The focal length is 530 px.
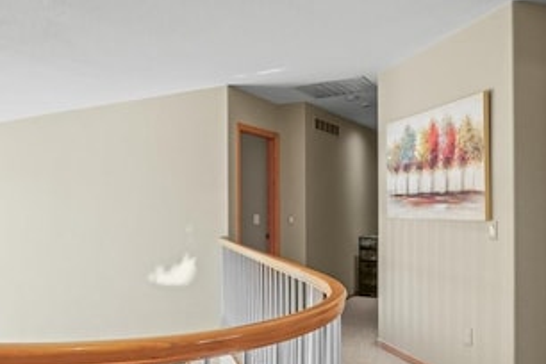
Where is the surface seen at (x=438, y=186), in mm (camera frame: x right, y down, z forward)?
(1167, 38, 3828)

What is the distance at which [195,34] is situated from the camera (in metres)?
3.61

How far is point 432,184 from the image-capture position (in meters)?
3.89

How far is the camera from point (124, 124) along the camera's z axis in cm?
577

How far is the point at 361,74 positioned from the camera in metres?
4.87

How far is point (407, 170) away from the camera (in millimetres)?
4233

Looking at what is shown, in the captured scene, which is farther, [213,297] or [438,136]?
[213,297]

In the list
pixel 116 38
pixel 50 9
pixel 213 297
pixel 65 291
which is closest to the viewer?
pixel 50 9

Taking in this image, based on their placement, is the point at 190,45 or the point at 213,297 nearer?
the point at 190,45

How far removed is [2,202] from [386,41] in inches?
213

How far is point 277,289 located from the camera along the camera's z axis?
11.1 ft

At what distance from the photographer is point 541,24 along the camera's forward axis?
3236 mm

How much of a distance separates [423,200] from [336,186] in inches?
131

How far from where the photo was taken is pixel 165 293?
5.44 metres

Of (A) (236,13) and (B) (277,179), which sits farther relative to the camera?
(B) (277,179)

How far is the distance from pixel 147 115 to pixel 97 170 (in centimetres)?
94

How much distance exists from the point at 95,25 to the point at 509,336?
125 inches

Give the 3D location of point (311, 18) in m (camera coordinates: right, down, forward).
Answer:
(0.23, -1.03, 3.40)

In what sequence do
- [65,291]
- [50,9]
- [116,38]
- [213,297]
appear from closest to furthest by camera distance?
1. [50,9]
2. [116,38]
3. [213,297]
4. [65,291]

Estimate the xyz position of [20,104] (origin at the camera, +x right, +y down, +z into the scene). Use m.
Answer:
(-2.84, -0.87, 5.78)

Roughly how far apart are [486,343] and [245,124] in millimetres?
3170

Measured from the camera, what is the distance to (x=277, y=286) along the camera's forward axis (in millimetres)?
3373

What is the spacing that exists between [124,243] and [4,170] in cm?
231
